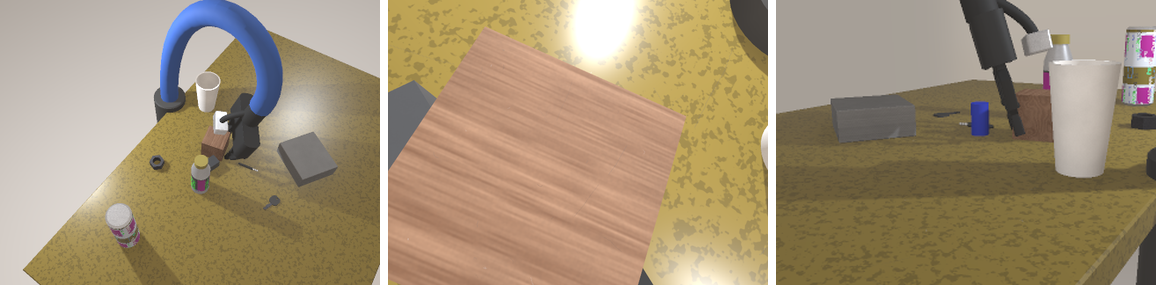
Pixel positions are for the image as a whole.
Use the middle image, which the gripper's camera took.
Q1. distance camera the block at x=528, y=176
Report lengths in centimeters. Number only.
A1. 4.5

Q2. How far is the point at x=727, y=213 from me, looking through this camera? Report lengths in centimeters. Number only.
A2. 10.8

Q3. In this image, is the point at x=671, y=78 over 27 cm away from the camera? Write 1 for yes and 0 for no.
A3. 0

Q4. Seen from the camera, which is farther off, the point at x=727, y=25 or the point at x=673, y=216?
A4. point at x=727, y=25

